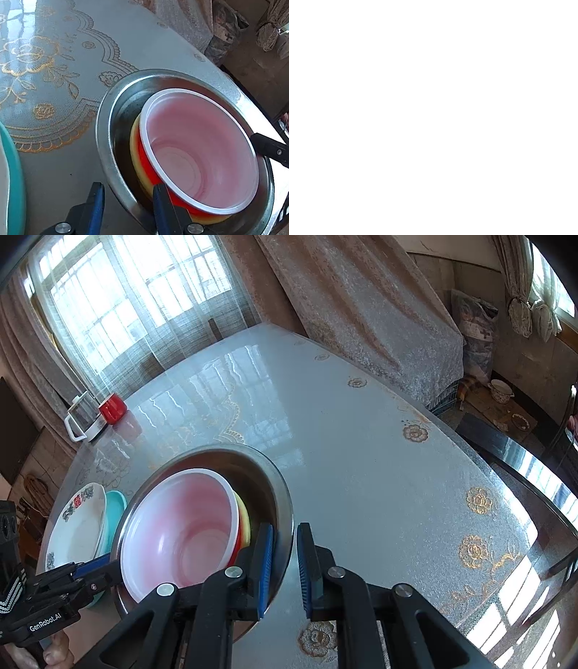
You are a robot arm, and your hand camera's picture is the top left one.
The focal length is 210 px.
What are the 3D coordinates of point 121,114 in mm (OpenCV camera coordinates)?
(-16, -2, 146)

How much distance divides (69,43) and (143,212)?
0.840ft

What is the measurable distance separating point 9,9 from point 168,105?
1.160 ft

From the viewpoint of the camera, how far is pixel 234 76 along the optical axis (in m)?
2.04

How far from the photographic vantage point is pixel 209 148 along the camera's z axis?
182 millimetres

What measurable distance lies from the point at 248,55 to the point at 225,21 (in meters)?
0.40

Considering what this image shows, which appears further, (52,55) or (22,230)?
(52,55)

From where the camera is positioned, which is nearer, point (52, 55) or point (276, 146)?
point (276, 146)

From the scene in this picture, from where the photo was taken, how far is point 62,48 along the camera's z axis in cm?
26.2

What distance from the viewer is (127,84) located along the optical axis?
0.524 ft

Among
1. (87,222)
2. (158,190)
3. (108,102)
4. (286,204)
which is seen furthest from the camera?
(286,204)

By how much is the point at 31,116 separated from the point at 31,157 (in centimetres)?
4.5

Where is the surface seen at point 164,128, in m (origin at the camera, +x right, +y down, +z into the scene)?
(0.017, 0.009, 0.174)

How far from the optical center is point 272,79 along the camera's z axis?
1.71 m

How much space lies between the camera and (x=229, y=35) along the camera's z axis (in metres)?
1.81

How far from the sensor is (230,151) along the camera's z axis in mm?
174

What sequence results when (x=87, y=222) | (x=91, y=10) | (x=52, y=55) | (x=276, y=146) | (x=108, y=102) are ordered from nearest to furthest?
(x=87, y=222), (x=108, y=102), (x=276, y=146), (x=52, y=55), (x=91, y=10)

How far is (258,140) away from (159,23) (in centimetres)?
36.0

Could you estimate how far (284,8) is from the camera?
129.1cm

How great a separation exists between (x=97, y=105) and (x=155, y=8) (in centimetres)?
89.6

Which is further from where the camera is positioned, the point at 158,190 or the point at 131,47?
the point at 131,47

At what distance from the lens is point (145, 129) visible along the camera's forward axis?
128mm

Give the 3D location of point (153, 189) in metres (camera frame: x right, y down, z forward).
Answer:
(0.005, 0.038, 0.107)
